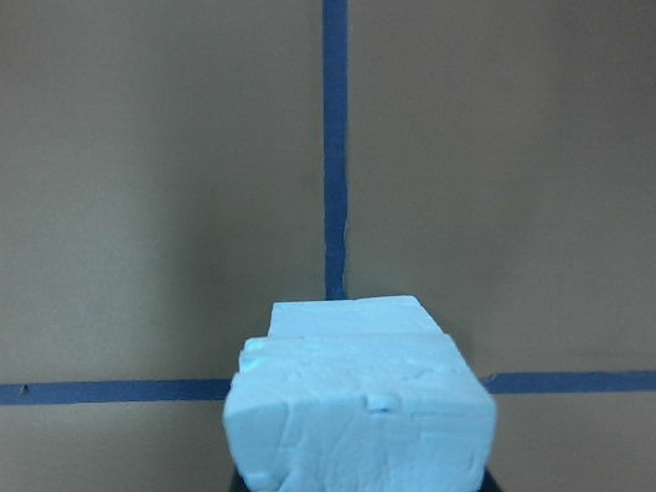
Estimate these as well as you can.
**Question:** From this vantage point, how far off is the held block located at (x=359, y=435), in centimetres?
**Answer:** 14.0 centimetres.

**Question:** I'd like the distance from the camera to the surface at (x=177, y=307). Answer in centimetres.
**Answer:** 24.8 centimetres.

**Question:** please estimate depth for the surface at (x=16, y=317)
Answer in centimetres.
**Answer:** 24.7 centimetres.

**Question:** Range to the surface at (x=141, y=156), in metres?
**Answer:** 0.238 metres.

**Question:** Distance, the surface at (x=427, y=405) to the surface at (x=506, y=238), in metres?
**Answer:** 0.129 metres.

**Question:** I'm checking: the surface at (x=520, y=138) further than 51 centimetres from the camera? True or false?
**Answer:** False.

